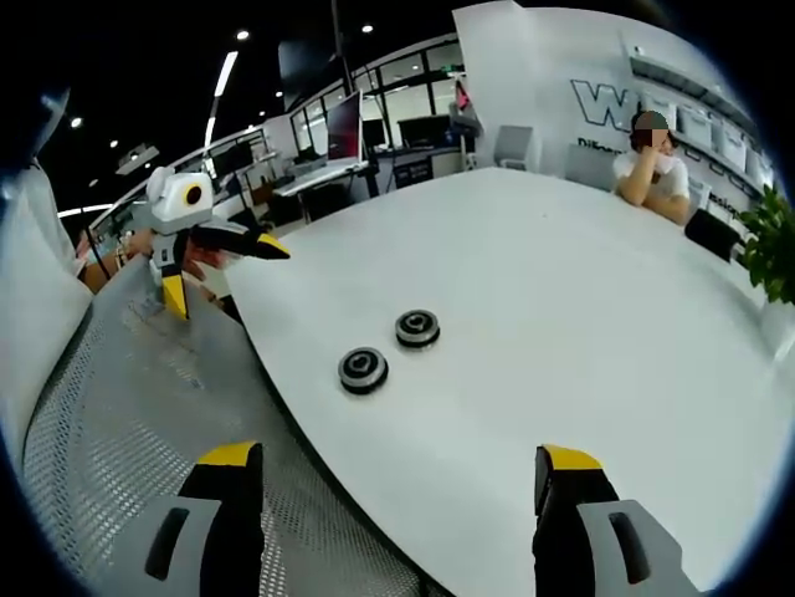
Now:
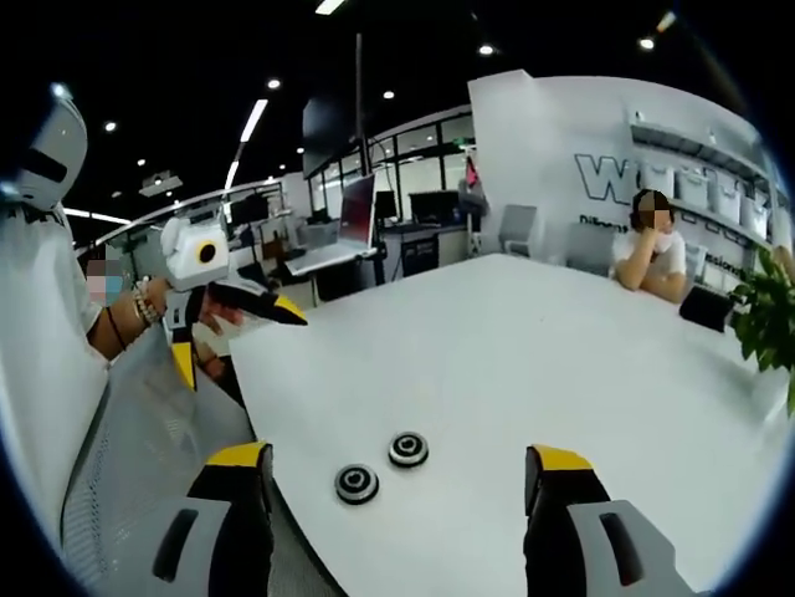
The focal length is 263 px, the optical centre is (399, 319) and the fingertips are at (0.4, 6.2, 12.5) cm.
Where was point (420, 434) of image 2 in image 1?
[429, 311]
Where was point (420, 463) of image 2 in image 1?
[431, 342]
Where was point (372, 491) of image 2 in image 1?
[380, 376]
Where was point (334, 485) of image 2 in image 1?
[338, 373]
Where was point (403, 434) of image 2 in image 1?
[410, 312]
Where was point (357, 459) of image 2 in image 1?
[361, 344]
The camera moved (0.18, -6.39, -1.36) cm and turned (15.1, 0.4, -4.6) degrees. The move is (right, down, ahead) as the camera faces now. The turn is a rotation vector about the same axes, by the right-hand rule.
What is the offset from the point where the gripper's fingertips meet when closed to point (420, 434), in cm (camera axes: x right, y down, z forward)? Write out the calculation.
Same point in image 1: (429, 311)
Lens distortion: too large to triangulate
Depth ≈ 27.1 cm
Right of the camera ≈ 2.3 cm
Down from the camera ≈ 12.7 cm
Offset = (right, down, depth) - fingertips = (2.3, 12.7, 27.1) - (0.4, 6.2, 12.5) = (1.9, 6.5, 14.6) cm
If I closed now, would that point be between the fingertips? no
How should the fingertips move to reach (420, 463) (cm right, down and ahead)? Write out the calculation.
Same point in image 1: (431, 342)
Lens distortion: too large to triangulate
Depth ≈ 24.8 cm
Right of the camera ≈ 2.2 cm
Down from the camera ≈ 15.2 cm
Offset = (right, down, depth) - fingertips = (2.2, 15.2, 24.8) - (0.4, 6.2, 12.5) = (1.8, 9.0, 12.3) cm
If I closed now, would that point be between the fingertips? no
